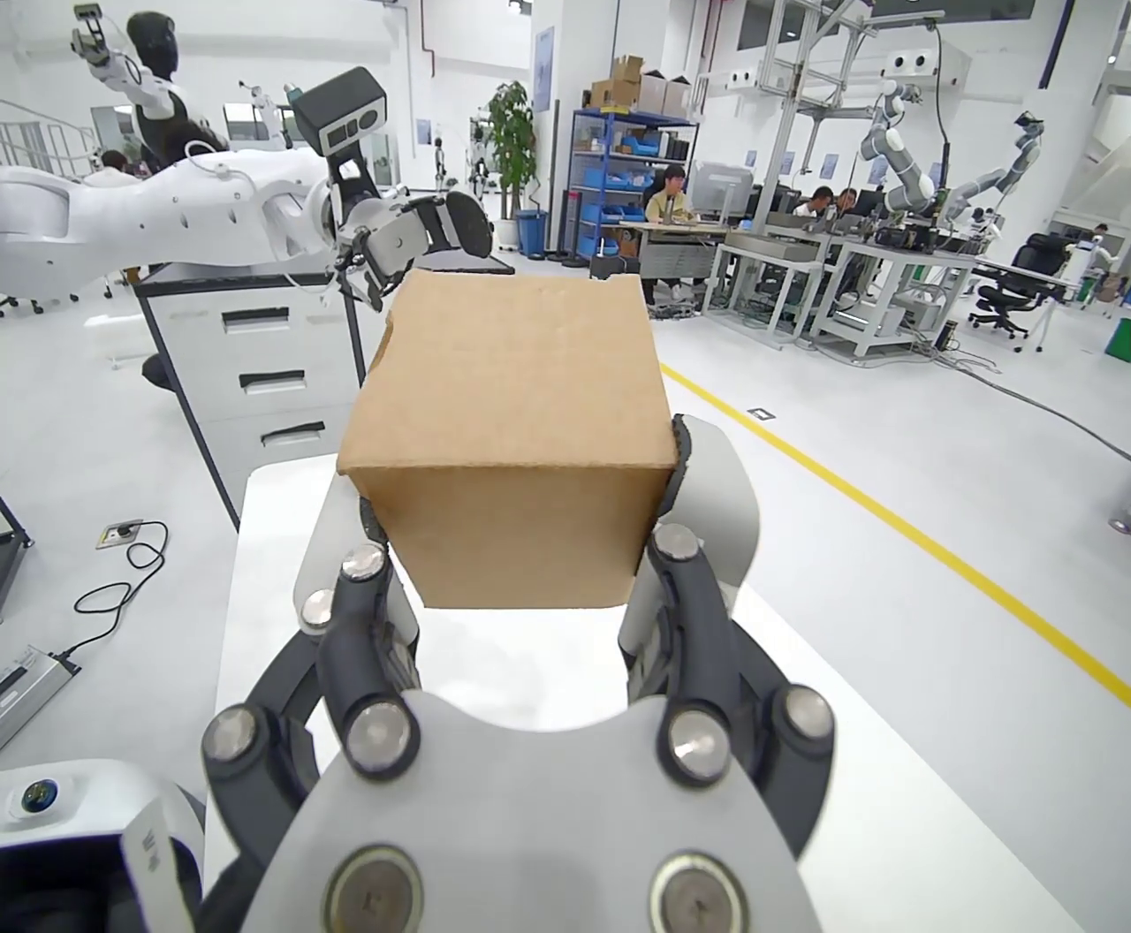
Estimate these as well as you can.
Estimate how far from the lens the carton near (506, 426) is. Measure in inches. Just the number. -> 4.0
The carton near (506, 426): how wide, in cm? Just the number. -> 7.7
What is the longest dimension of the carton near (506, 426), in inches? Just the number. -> 4.4
